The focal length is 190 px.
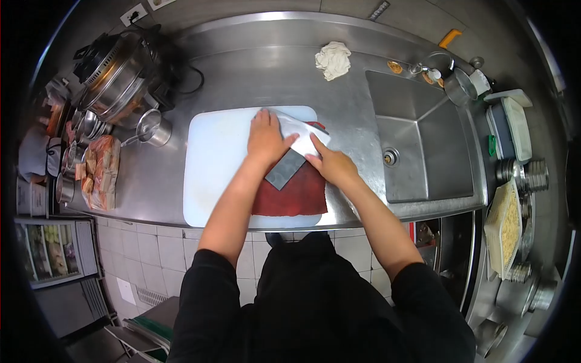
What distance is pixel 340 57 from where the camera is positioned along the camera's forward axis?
1.896 ft

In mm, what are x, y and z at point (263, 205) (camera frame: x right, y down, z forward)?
(-90, 57, 478)

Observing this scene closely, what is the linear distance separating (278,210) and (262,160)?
0.151 meters

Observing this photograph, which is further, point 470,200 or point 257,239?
point 257,239

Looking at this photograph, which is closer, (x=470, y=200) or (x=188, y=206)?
(x=188, y=206)

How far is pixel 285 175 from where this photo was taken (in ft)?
1.554

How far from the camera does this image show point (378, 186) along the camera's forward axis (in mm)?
540

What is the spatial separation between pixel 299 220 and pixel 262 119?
0.937 feet

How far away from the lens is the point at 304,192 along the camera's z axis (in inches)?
19.45

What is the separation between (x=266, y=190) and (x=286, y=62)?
494 mm

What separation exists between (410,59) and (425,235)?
1.129 metres

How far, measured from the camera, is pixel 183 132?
0.541m

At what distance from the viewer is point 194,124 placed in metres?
0.506

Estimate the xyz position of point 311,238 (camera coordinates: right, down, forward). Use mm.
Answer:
(62, 251, 818)

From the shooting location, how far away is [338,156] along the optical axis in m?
0.429

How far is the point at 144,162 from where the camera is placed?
0.526 m

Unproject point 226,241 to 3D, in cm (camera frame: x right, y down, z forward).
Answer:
(-13.0, 10.5, 31.0)

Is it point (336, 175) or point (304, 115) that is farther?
point (304, 115)

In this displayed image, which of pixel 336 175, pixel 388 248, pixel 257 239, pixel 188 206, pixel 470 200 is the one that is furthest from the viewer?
pixel 257 239

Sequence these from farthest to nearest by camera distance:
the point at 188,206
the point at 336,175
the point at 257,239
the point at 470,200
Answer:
1. the point at 257,239
2. the point at 470,200
3. the point at 188,206
4. the point at 336,175

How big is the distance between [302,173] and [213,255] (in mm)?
310

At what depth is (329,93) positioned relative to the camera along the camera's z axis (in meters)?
0.588

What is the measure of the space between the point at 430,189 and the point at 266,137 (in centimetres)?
102.9
